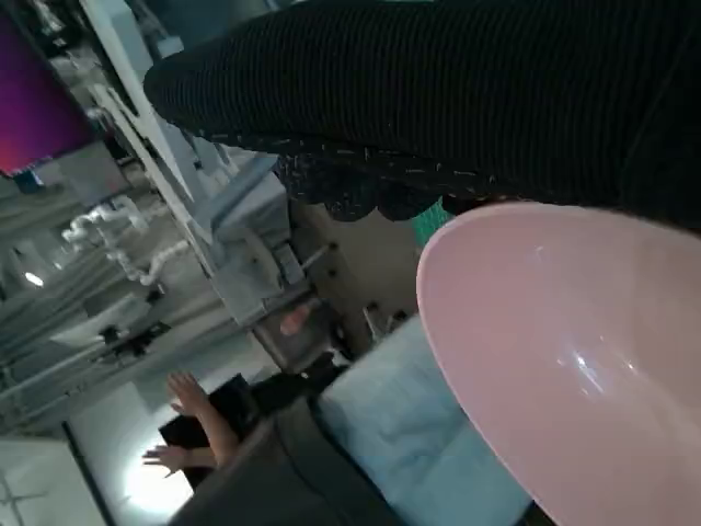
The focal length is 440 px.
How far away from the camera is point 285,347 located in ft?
12.691

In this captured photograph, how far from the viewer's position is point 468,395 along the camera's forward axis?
198mm

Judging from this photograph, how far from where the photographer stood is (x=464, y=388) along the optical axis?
0.649 feet

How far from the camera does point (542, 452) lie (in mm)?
196

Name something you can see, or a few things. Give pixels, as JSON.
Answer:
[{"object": "person", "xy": [209, 429]}]

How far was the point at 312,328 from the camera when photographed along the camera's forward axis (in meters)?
3.876

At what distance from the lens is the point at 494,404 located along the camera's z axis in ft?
0.655

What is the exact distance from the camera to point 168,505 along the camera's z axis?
348.7 cm
